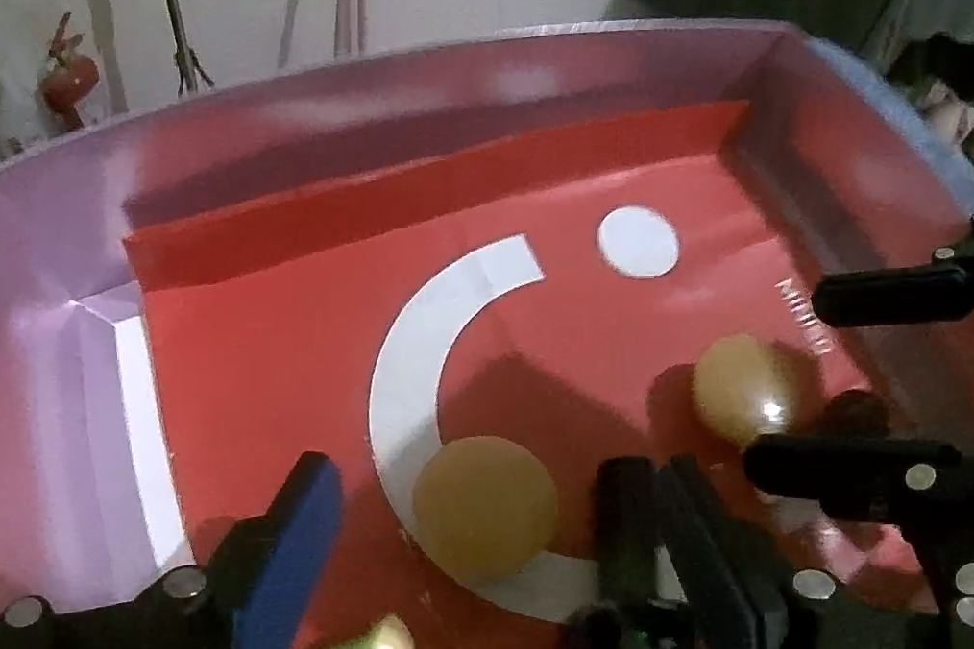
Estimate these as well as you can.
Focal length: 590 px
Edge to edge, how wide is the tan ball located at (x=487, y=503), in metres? 0.038m
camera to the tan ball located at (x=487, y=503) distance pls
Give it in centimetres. 14.8cm
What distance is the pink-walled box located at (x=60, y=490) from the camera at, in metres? 0.132m
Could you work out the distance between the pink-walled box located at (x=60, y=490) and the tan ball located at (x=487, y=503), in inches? 4.9in
